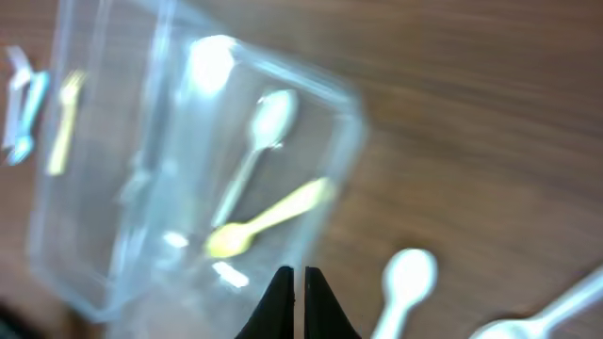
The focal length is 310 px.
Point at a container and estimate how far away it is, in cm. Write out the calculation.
Location: (181, 80)
Edges: (179, 310), (218, 24)
Size in pixels = sqrt((218 - 179)^2 + (310 - 24)^2) = 289 px
True size ≈ 34.4 cm
Distance = focal length * true size / size in pixels = 310 * 34.4 / 289 = 36.9 cm
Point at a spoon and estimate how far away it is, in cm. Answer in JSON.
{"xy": [411, 268], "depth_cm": 26.2}
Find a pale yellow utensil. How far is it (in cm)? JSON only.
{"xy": [229, 241], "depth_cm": 33.6}
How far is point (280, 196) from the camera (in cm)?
31.6
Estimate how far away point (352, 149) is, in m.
0.28
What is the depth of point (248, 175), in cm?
32.9
